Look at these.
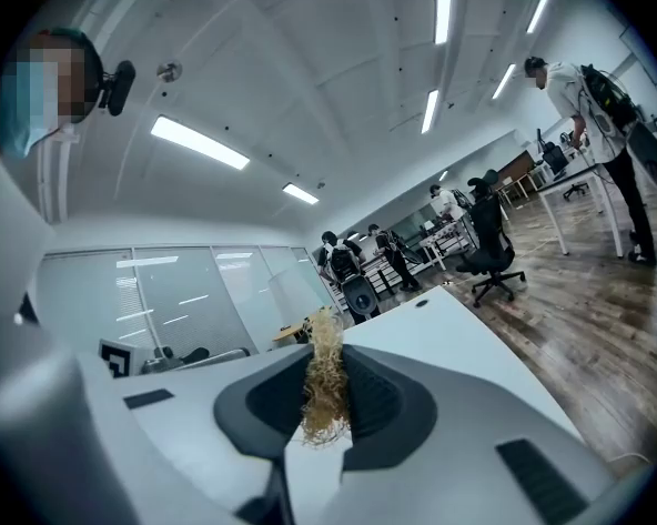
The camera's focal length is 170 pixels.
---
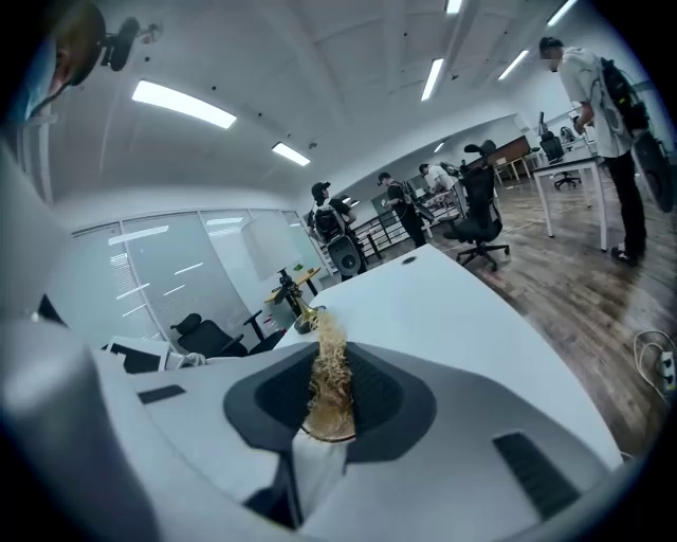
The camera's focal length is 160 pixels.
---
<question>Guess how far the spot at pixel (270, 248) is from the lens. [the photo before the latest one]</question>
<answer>About 3.68 m from the camera.</answer>
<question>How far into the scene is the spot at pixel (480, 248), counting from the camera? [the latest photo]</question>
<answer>About 1.42 m.</answer>
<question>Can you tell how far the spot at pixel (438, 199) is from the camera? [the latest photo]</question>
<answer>Looks like 2.98 m.</answer>
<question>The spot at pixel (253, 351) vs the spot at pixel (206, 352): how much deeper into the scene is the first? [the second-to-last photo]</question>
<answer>0.68 m.</answer>
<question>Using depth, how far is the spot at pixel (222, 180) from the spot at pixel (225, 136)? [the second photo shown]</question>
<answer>0.87 m or so.</answer>
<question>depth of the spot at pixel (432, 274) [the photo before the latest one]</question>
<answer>It's 3.42 m away.</answer>
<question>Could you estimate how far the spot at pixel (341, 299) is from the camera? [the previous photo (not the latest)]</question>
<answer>The depth is 5.00 m.</answer>
